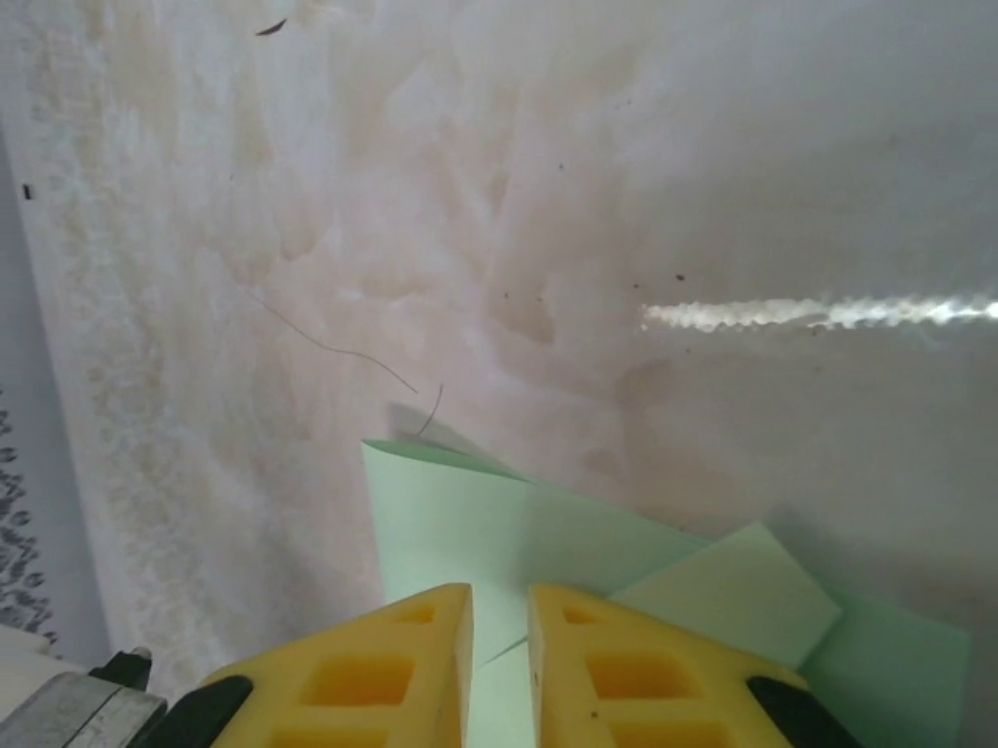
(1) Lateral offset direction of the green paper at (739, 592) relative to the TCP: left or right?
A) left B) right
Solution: B) right
